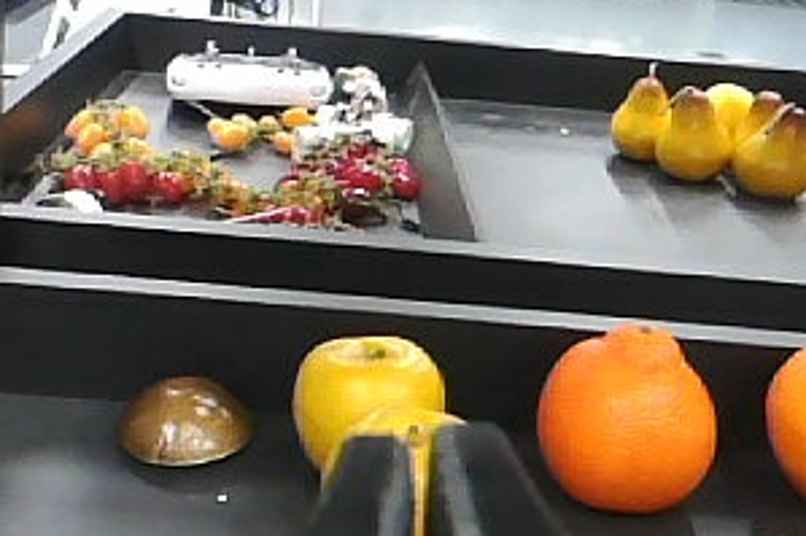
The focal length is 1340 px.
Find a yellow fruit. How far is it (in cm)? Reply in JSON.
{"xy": [354, 375], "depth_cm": 74.7}
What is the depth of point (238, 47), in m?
1.614
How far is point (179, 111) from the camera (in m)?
1.492
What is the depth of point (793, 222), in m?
1.353
